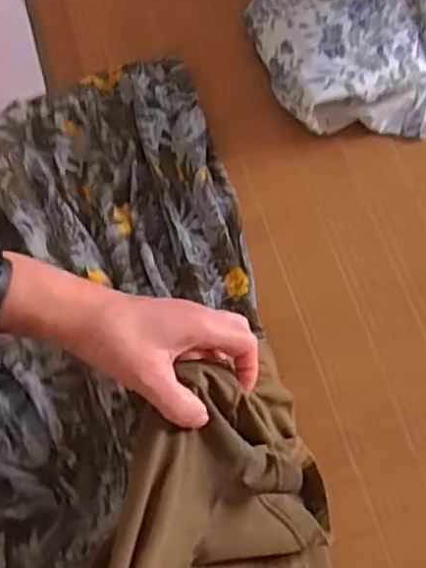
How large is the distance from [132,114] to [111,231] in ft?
0.53

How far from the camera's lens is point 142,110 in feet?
2.72

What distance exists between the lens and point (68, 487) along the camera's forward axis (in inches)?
28.74

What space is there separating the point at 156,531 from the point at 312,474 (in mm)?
190

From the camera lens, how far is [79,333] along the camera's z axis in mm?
398

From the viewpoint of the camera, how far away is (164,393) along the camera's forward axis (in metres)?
0.41

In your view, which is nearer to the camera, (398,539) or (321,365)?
(398,539)

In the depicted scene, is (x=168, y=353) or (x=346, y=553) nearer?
(x=168, y=353)

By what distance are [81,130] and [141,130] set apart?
0.09 m

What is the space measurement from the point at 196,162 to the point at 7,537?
463 mm

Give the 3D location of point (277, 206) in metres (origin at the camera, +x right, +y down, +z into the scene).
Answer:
(0.083, -0.100, 0.836)

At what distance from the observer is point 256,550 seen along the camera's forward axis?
1.572 feet

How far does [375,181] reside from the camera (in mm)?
824

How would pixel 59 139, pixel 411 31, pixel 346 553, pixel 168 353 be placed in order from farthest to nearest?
pixel 59 139 → pixel 411 31 → pixel 346 553 → pixel 168 353

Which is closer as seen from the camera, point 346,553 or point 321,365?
point 346,553

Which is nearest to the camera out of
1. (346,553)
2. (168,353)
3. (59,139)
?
(168,353)

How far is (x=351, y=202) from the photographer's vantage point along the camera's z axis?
0.82 metres

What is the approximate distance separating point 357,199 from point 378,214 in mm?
32

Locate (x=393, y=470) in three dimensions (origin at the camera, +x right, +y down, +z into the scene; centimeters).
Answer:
(19.3, 19.7, 71.6)

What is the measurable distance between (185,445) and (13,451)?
0.39 m

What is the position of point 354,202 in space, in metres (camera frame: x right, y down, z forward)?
(0.180, -0.103, 0.824)

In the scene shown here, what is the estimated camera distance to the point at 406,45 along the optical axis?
76.5cm

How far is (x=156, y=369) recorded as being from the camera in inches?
15.82
